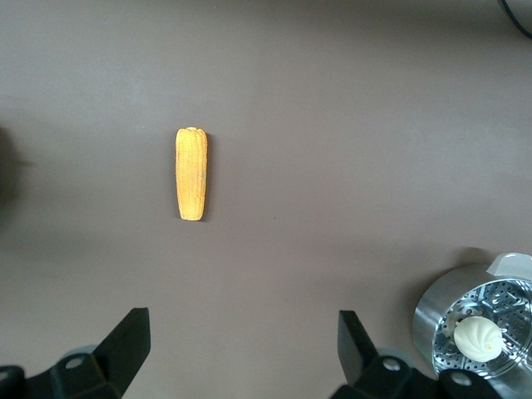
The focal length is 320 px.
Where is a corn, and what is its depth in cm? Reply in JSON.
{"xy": [191, 139], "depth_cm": 51.9}
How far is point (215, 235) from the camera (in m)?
0.583
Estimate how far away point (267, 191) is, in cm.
57.2
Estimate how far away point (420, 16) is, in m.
0.533
